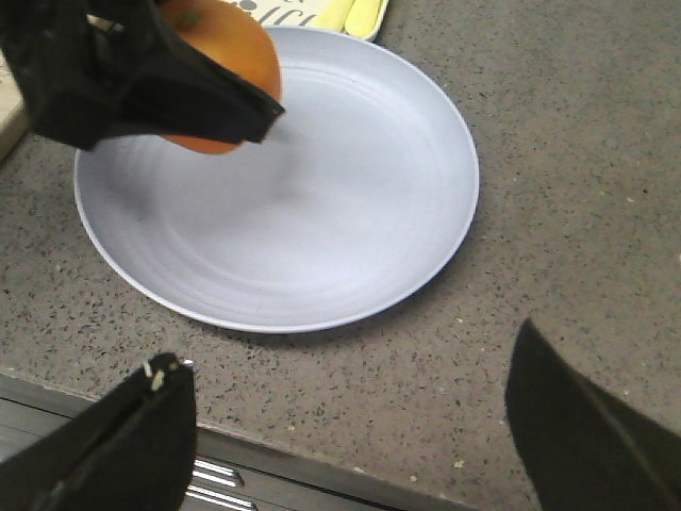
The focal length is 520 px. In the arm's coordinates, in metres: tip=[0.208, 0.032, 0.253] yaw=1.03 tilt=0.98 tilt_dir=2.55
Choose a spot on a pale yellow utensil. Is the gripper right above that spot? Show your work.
Pale yellow utensil: at (332, 18)
Spot straight below the gripper: (331, 503)
Offset right in the image ~ 0.003 m
Offset up in the image ~ 0.338 m
Image right, in the arm's axes = (cos(yaw), sin(yaw)) = (cos(1.03), sin(1.03)) = (0.515, 0.857)
Image up, in the arm's axes = (-sin(yaw), cos(yaw)) = (-0.857, 0.515)
Move = offset right * image right + offset up * image up = 0.003 * (0.515, 0.857) + 0.338 * (-0.857, 0.515) = (-0.288, 0.177) m
Target = tip + move = (0.208, 0.032) + (-0.288, 0.177) = (-0.080, 0.209) m
Length of the move = sqrt((-0.288)**2 + 0.177**2) = 0.338 m
Lined up (within 0.02 m)? 0.338 >= 0.02, so no
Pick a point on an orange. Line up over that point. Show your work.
Orange: at (216, 27)
Spot straight below the gripper: (331, 503)
Offset right in the image ~ -0.053 m
Offset up in the image ~ 0.168 m
Image right, in the arm's axes = (cos(yaw), sin(yaw)) = (cos(1.03), sin(1.03)) = (0.515, 0.857)
Image up, in the arm's axes = (-sin(yaw), cos(yaw)) = (-0.857, 0.515)
Move = offset right * image right + offset up * image up = -0.053 * (0.515, 0.857) + 0.168 * (-0.857, 0.515) = (-0.171, 0.041) m
Target = tip + move = (0.208, 0.032) + (-0.171, 0.041) = (0.037, 0.073) m
Length of the move = sqrt((-0.171)**2 + 0.041**2) = 0.176 m
Already lined up (within 0.02 m)? 0.176 >= 0.02, so no
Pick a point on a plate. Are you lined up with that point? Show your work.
Plate: at (303, 231)
Spot straight below the gripper: (331, 503)
Offset right in the image ~ -0.016 m
Offset up in the image ~ 0.141 m
Image right, in the arm's axes = (cos(yaw), sin(yaw)) = (cos(1.03), sin(1.03)) = (0.515, 0.857)
Image up, in the arm's axes = (-sin(yaw), cos(yaw)) = (-0.857, 0.515)
Move = offset right * image right + offset up * image up = -0.016 * (0.515, 0.857) + 0.141 * (-0.857, 0.515) = (-0.129, 0.059) m
Target = tip + move = (0.208, 0.032) + (-0.129, 0.059) = (0.079, 0.091) m
Length of the move = sqrt((-0.129)**2 + 0.059**2) = 0.142 m
Lined up (within 0.02 m)? 0.142 >= 0.02, so no
